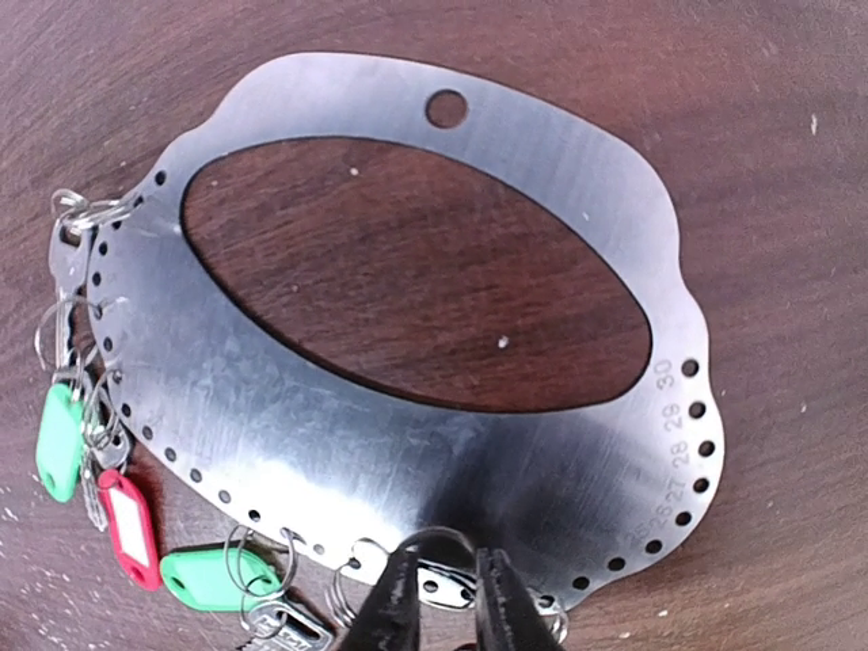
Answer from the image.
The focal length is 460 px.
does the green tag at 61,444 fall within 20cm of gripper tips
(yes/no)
yes
